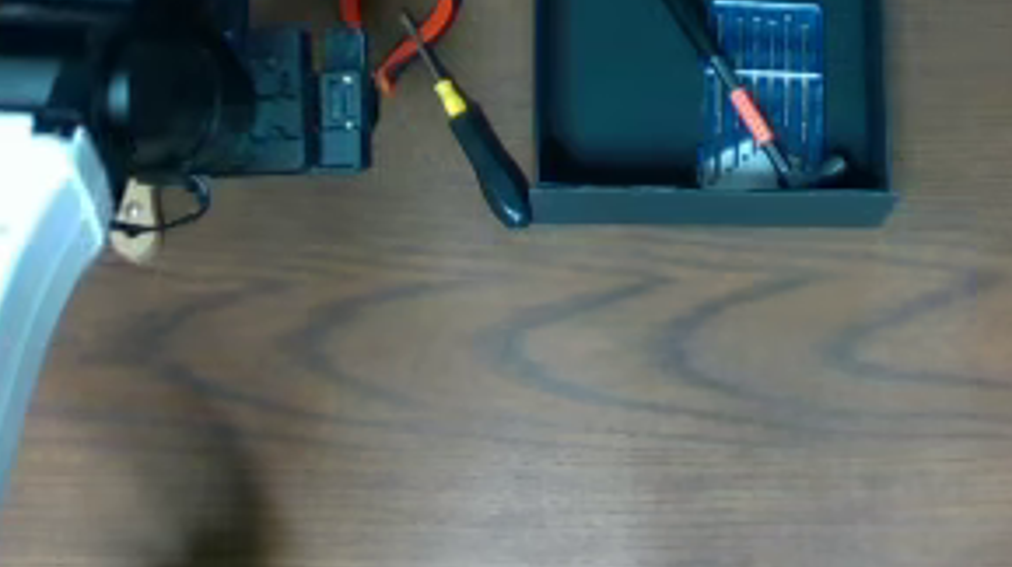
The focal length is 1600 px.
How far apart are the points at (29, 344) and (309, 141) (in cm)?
22.1
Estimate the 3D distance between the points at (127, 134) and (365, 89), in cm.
18.0
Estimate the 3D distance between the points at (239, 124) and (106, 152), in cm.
15.3
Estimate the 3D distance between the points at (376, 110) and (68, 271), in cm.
27.2
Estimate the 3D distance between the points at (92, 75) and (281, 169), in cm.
18.3
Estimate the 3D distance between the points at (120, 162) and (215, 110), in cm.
11.3
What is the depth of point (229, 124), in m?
0.688
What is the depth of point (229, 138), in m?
0.695
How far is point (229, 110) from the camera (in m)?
0.685
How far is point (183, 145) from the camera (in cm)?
66.0
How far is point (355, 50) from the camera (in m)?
0.729
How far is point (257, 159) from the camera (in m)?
0.707
